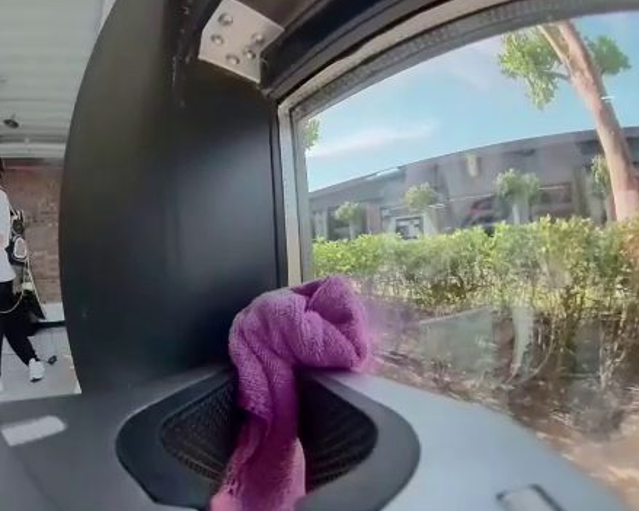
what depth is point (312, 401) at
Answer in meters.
Its depth is about 0.087 m.
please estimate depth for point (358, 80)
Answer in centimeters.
Maybe 11.2 cm.
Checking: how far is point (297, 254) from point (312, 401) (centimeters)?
My estimate is 8.6 cm.
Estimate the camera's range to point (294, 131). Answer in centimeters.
It's 14.0 cm away.
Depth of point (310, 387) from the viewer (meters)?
The camera is 0.087 m from point (310, 387).
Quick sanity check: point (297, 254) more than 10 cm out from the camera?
Yes.
